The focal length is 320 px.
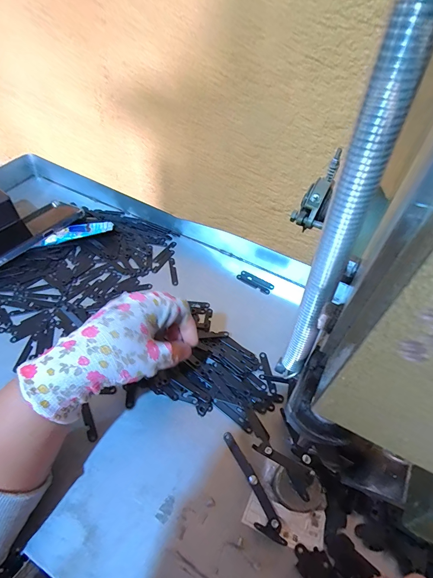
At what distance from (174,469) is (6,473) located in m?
0.138

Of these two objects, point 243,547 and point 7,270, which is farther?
point 7,270

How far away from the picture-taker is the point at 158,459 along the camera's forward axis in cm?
29.8

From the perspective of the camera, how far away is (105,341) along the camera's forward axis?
24.7 cm

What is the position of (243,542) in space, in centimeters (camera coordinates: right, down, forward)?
(2.3, 21.3, 25.7)

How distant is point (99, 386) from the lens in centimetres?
24.9

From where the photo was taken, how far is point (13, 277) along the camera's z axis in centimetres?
43.7

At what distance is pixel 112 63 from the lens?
1.222 metres

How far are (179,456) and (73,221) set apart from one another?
379 millimetres

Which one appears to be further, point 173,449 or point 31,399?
point 173,449

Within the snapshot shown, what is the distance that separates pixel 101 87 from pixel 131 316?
53.68 inches

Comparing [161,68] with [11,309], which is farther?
[161,68]

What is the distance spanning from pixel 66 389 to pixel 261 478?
0.190 metres

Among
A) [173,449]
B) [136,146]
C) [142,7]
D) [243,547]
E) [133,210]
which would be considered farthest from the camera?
[136,146]

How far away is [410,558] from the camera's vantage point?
0.248 meters

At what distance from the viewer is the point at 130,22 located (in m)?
1.150

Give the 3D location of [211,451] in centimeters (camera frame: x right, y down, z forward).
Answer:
(-0.5, 15.8, 30.3)

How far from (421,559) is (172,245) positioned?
44.1 cm

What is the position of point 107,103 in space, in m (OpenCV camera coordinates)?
(-0.442, -0.743, 1.347)

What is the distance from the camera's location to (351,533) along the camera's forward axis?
10.39 inches

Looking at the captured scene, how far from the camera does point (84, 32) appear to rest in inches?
45.71

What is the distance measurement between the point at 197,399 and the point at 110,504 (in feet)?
0.395

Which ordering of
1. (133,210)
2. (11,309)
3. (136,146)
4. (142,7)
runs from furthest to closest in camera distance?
(136,146)
(142,7)
(133,210)
(11,309)
